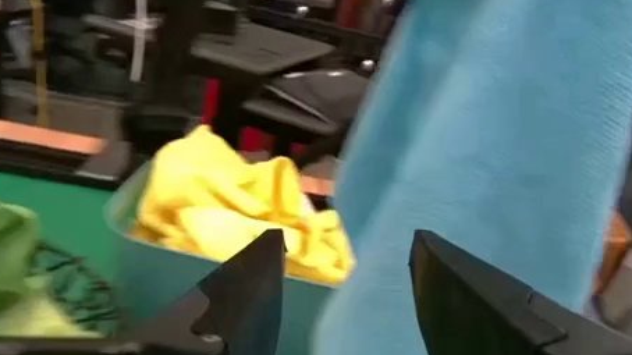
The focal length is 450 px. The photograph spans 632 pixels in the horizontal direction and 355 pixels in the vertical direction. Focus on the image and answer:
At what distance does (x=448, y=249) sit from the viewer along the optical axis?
9.2 centimetres

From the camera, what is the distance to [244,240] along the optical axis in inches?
15.28

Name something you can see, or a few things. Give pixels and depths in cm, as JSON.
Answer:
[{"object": "hanging towel", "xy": [500, 125], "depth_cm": 14.3}]

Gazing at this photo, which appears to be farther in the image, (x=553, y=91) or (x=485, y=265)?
(x=553, y=91)

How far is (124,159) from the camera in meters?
0.685

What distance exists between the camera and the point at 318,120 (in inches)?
37.76

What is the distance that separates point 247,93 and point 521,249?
88.2 cm

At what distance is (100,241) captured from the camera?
52.2 centimetres

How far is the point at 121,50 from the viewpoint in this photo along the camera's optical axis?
1.046 m

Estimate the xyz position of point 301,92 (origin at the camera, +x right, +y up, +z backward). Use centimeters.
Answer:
(-3.5, 19.8, -105.0)

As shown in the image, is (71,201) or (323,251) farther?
(71,201)

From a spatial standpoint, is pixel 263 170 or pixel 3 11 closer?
pixel 263 170

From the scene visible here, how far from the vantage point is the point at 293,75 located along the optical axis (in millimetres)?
1149

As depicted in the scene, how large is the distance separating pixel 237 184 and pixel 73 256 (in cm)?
16.2

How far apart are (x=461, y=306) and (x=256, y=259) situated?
3.7 cm

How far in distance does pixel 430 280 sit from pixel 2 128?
824 mm

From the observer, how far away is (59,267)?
321 millimetres

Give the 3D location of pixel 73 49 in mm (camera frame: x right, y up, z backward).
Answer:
(-1647, 868, -2946)
